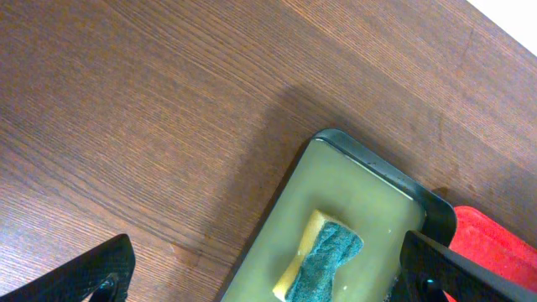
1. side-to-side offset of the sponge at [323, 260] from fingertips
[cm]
5.4 cm to the right
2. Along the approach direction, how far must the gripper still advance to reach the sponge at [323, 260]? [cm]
~12.1 cm
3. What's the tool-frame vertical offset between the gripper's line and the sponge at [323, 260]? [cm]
14.0 cm down
